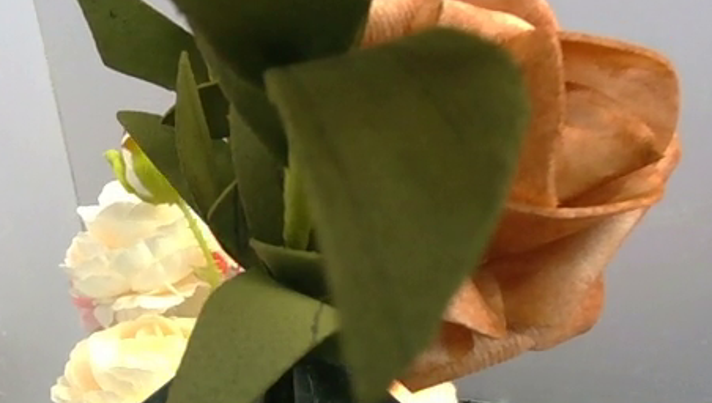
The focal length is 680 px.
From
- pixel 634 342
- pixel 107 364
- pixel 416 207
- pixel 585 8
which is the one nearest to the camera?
pixel 416 207

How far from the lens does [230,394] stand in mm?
88

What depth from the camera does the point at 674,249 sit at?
26.87 inches

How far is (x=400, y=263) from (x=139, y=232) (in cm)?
17.3

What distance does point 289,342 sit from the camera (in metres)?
0.10

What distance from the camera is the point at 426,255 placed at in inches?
3.22

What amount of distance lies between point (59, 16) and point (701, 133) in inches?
22.22

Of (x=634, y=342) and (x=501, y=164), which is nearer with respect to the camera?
(x=501, y=164)

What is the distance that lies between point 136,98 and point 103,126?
0.05 meters

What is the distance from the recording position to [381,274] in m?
0.08

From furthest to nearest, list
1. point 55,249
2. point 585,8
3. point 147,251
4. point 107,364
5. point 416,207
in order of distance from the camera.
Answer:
point 55,249, point 585,8, point 147,251, point 107,364, point 416,207

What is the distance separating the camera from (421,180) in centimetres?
8.2

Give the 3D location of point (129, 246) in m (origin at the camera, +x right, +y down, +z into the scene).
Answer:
(-0.080, 0.016, 0.234)

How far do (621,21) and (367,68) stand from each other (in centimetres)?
54.4

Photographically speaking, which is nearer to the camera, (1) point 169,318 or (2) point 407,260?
(2) point 407,260

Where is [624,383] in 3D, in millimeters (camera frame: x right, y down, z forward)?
(300, 205, 785)

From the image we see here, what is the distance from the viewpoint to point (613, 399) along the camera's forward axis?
0.80 meters

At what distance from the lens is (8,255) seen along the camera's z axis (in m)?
0.54

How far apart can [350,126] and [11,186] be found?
0.54 m

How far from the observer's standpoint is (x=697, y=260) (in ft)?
2.26

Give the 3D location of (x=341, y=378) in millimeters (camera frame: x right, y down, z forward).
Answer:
(-2, 25, 97)

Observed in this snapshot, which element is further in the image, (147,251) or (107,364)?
(147,251)
